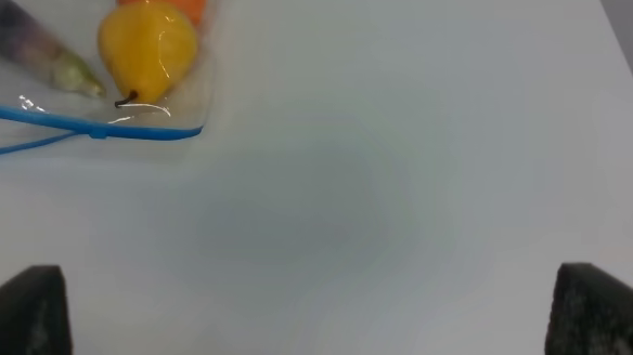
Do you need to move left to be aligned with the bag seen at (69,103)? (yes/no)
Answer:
Yes
